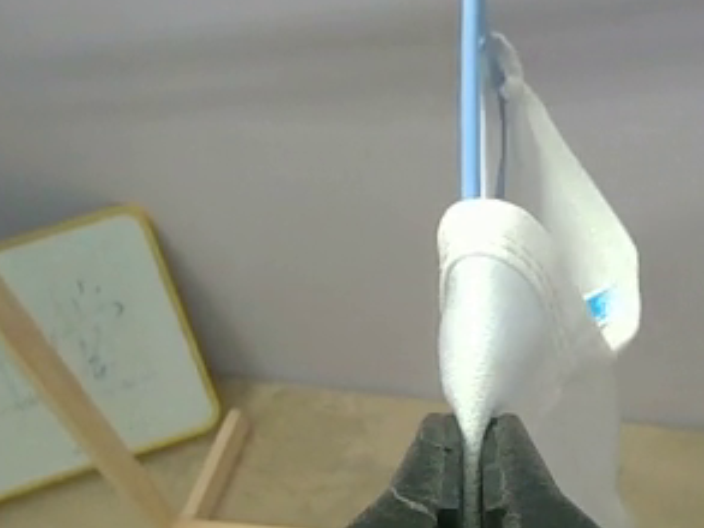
Not the pixel distance, the real one: how far is the surface at (164, 354) from the surface at (260, 351) (millimetres)? Return JSON. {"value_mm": 92}
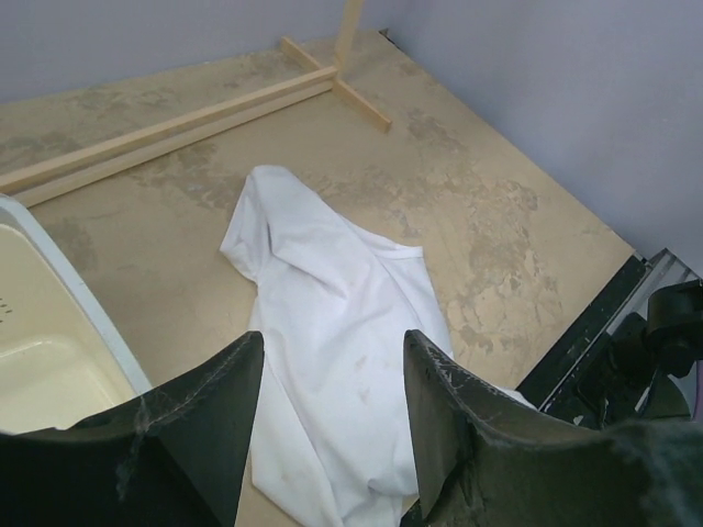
Not the pixel distance, the real one: how far is the surface at (109, 376) from the surface at (203, 248) (millimetres)? Return JSON. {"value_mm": 180}
